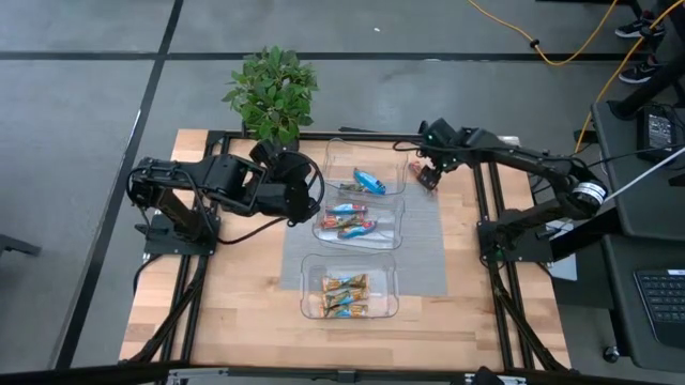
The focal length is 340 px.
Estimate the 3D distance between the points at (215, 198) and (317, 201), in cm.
20.6
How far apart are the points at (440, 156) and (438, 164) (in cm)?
4.3
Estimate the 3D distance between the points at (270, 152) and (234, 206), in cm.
16.1
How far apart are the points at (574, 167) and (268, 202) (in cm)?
61.1
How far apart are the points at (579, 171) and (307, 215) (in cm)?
56.6
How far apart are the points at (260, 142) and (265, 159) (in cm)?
3.5
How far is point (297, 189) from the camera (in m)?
0.558
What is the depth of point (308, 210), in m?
0.662
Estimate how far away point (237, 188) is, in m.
0.542
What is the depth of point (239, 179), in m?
0.543
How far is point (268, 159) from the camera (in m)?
0.682
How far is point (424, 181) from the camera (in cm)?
94.9
